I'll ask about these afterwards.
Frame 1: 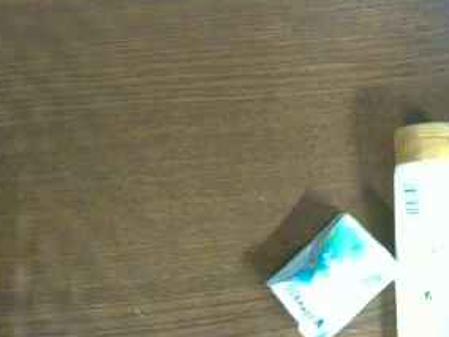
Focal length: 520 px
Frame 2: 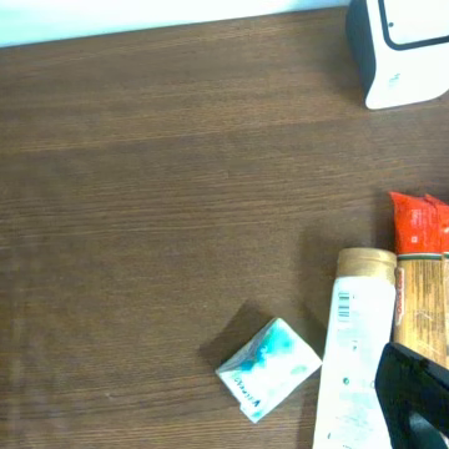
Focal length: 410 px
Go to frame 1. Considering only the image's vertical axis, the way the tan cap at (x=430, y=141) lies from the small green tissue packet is up.
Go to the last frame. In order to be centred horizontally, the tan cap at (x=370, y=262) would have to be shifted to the left.
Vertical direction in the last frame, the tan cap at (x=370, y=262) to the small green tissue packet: down.
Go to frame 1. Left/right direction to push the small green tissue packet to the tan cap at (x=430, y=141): right.
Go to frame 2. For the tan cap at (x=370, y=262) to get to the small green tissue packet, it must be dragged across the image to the left.
